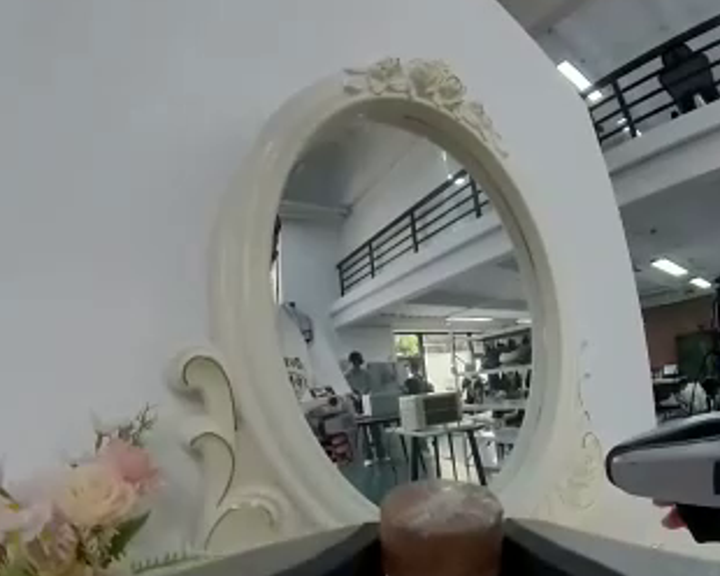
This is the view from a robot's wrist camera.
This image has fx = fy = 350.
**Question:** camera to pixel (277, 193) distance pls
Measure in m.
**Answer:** about 0.358 m

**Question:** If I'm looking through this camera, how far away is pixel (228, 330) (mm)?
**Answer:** about 303 mm

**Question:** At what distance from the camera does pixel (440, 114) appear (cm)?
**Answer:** about 53.1 cm

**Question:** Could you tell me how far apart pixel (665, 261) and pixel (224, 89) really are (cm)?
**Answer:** about 515.1 cm

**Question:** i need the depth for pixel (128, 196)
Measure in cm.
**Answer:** about 31.5 cm

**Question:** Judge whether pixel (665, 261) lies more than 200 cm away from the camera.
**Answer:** yep

